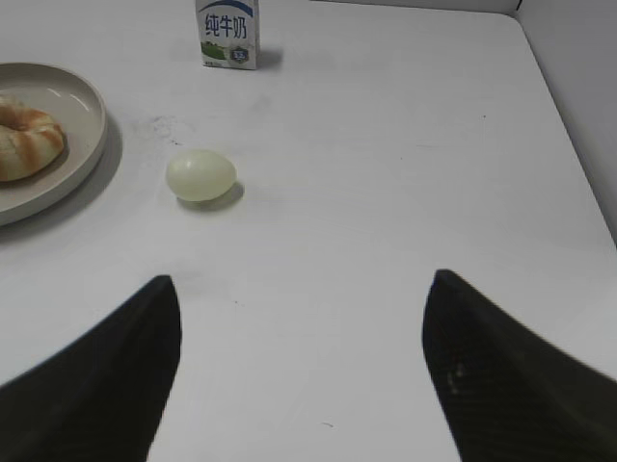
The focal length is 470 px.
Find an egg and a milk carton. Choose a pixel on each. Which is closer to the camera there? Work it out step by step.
Egg: pixel (201, 175), depth ≈ 36.9 cm
Milk carton: pixel (228, 32), depth ≈ 51.3 cm
Depths: 36.9 < 51.3
Closer to the camera: egg
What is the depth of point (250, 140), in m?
0.472
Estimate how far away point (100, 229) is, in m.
0.395
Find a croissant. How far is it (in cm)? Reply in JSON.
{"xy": [24, 144], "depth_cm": 39.8}
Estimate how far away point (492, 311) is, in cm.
9.7
